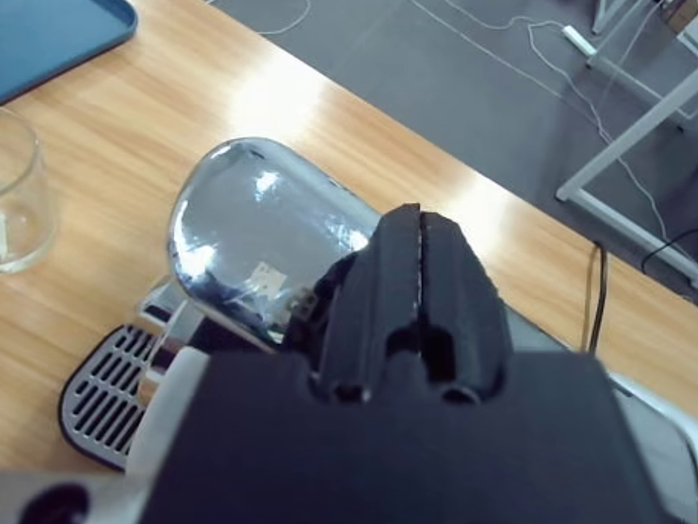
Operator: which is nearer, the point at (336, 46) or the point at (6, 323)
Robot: point at (6, 323)
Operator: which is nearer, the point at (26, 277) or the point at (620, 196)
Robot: point at (26, 277)
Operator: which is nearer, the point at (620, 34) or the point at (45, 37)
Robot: point at (45, 37)
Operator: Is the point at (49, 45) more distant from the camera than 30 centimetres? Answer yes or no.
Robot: Yes.
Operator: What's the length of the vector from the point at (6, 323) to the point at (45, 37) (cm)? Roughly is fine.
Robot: 25
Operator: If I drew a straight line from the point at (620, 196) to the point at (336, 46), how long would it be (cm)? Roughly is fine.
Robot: 141
